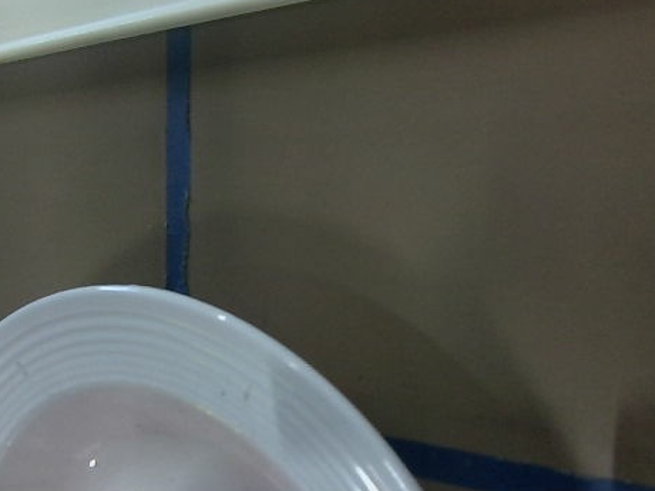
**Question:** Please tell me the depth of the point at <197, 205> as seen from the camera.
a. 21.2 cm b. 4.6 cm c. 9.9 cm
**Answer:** a

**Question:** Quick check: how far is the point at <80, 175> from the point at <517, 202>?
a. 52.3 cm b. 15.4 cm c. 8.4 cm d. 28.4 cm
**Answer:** b

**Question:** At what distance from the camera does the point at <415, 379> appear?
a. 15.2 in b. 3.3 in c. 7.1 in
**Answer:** c

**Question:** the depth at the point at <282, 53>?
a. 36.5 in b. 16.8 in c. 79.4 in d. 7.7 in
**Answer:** d

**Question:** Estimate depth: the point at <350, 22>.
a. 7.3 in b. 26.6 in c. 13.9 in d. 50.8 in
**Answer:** a

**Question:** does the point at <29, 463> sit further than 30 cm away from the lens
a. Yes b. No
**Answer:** b

